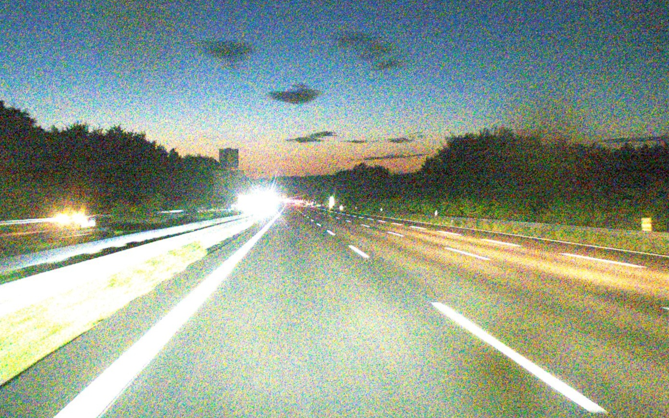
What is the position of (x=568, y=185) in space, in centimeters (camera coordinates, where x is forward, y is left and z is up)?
(5135, -1514, 149)

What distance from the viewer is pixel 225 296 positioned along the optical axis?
13151mm

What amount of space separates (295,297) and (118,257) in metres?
3.02

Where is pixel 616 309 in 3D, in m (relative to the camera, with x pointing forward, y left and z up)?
(12.26, -4.34, -1.48)

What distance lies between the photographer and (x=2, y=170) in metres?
74.8

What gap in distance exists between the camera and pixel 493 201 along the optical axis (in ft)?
228

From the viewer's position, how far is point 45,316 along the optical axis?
9.49m

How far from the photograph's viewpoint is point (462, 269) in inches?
775

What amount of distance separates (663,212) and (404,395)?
3507cm

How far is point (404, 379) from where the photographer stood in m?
7.05

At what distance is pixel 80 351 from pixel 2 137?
77.3 m

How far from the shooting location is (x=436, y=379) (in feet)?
23.3

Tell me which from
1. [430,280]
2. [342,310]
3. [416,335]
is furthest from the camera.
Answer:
[430,280]

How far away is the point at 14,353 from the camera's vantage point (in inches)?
289

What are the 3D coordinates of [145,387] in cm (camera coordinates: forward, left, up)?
(657, 160, -144)

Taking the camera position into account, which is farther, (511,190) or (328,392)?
(511,190)

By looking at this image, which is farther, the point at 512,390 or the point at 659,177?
the point at 659,177

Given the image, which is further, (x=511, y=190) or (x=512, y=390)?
(x=511, y=190)

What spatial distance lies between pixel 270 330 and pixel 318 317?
4.38 feet

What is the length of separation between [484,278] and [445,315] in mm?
6217

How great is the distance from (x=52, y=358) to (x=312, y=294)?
649 centimetres

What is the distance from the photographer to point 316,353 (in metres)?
8.25

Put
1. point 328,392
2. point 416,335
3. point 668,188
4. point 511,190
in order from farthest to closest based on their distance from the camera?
1. point 511,190
2. point 668,188
3. point 416,335
4. point 328,392
